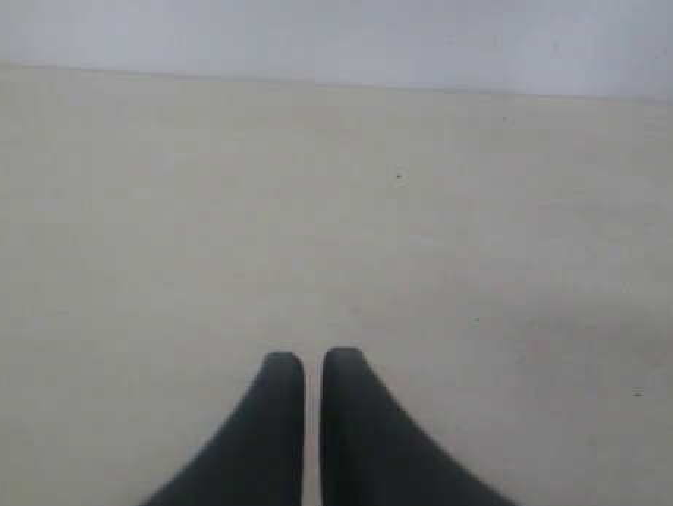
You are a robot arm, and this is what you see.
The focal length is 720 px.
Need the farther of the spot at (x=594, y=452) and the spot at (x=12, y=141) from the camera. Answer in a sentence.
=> When the spot at (x=594, y=452) and the spot at (x=12, y=141) are compared by camera distance, the farther is the spot at (x=12, y=141).
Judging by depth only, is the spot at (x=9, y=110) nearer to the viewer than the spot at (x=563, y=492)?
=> Nope
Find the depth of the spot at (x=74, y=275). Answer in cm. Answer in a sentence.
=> Seen from the camera, the spot at (x=74, y=275) lies at a depth of 41.2 cm.
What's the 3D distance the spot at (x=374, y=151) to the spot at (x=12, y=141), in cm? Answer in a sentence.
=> Measured point to point, the spot at (x=374, y=151) and the spot at (x=12, y=141) are 27.5 cm apart.
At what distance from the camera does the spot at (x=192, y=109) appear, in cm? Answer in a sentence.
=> The spot at (x=192, y=109) appears at a camera distance of 60.3 cm.
